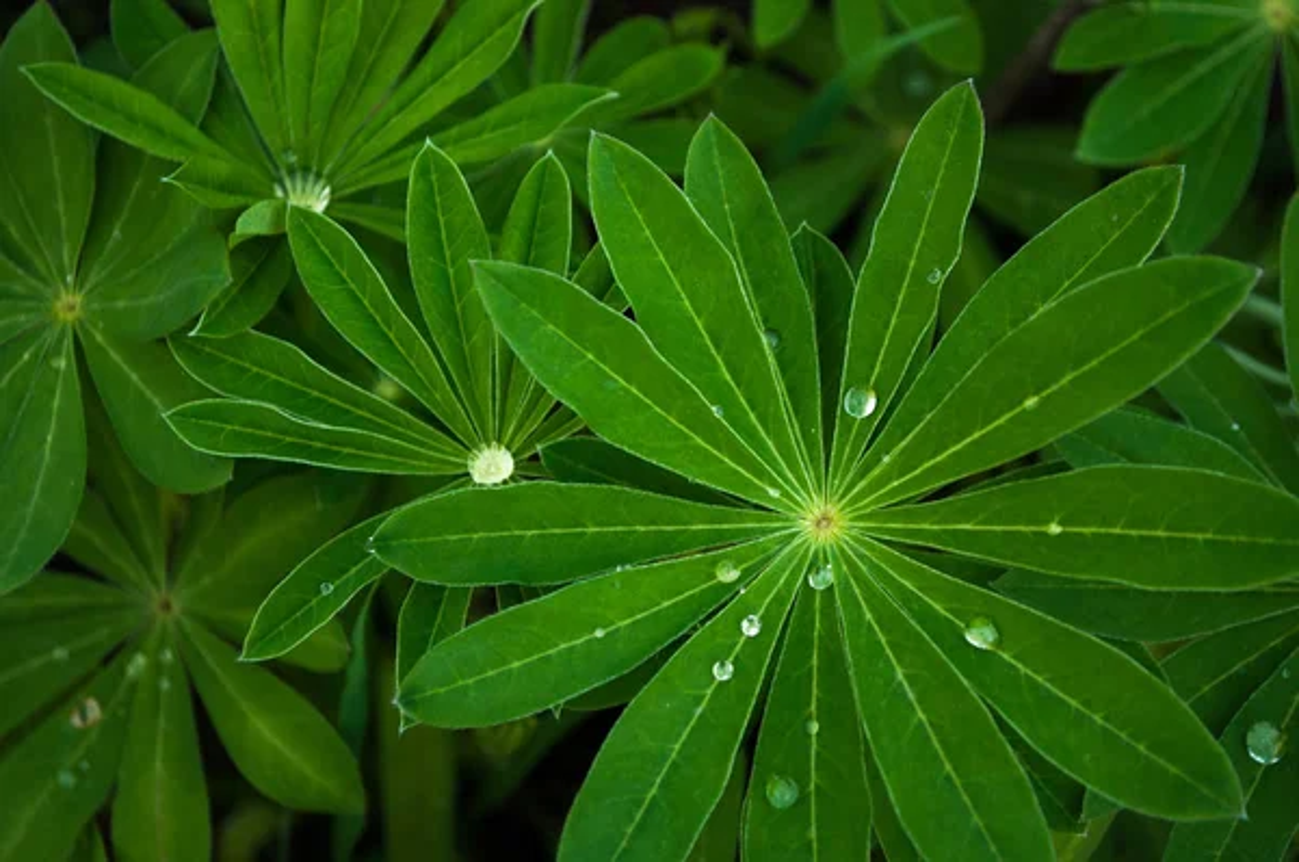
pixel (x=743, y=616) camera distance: 30.8 cm
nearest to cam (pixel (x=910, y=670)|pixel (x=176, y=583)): pixel (x=910, y=670)
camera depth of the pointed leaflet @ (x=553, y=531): 30.4 cm
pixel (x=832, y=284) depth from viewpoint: 34.2 cm
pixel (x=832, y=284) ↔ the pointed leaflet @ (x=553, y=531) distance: 7.9 cm
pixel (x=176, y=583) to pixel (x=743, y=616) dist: 14.0 cm
